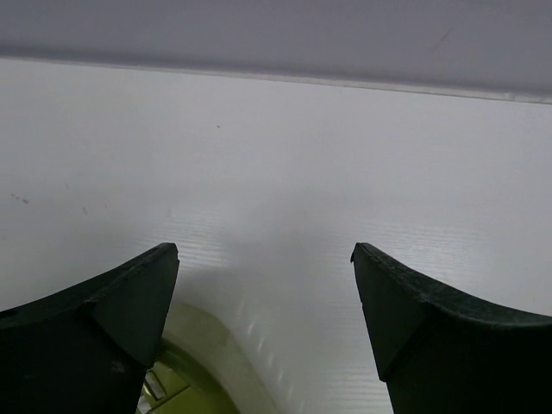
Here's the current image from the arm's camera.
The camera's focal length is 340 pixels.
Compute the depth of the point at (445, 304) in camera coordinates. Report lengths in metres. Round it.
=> 0.08m
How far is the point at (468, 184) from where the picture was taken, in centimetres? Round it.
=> 32cm
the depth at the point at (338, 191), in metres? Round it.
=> 0.31m
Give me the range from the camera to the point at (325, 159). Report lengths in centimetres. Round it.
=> 31cm
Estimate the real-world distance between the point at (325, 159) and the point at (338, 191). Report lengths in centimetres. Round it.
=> 3cm
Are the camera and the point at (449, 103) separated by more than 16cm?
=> Yes
